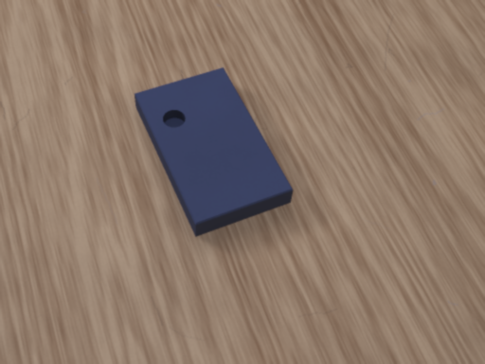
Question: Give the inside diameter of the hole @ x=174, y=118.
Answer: 9 mm

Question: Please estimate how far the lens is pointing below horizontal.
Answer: 56 degrees

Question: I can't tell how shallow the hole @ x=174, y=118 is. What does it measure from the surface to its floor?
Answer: 5 mm

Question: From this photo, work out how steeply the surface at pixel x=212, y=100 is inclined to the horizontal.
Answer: 0 degrees

